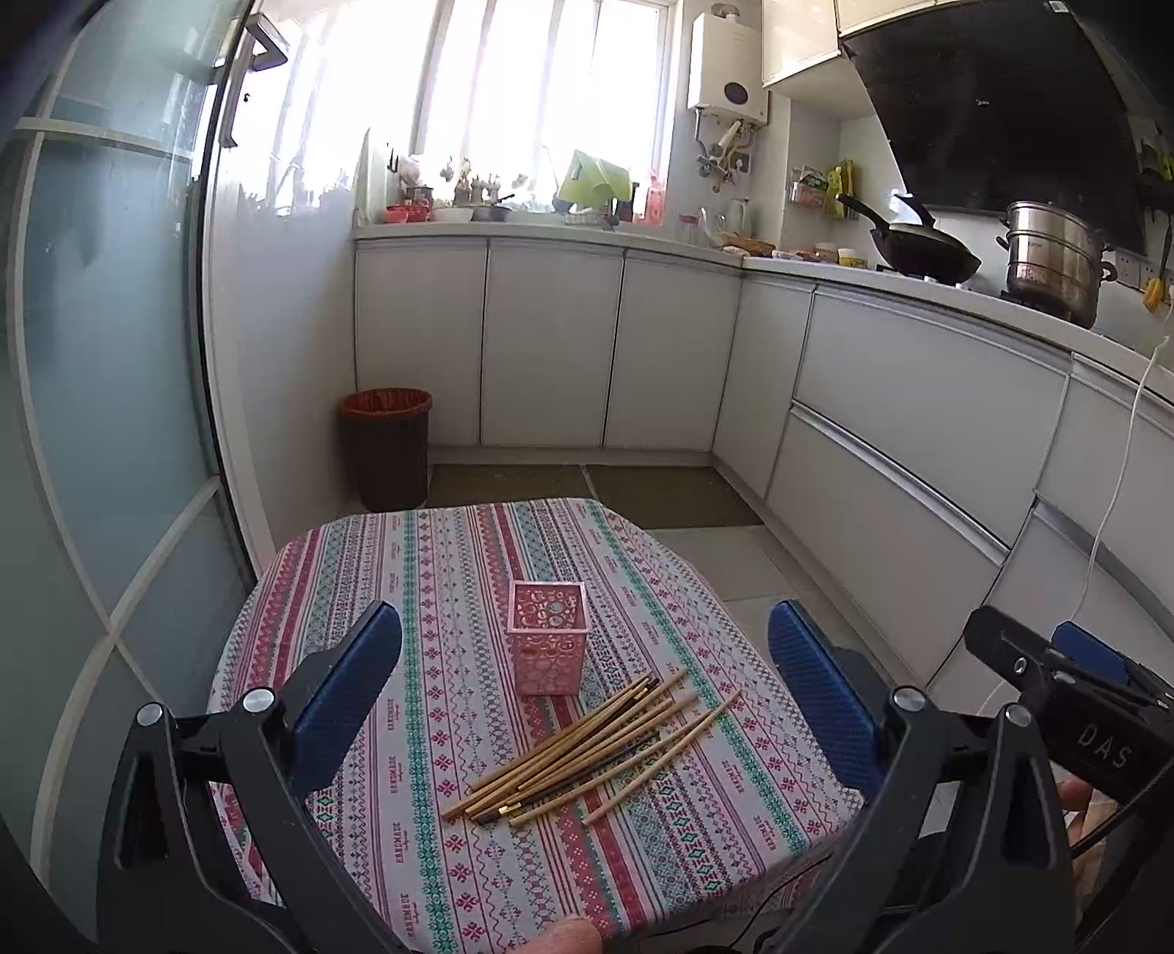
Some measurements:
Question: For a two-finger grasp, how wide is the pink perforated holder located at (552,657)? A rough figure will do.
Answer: 3 inches wide.

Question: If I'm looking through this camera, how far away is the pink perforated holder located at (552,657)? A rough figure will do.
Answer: It's about 16 inches away.

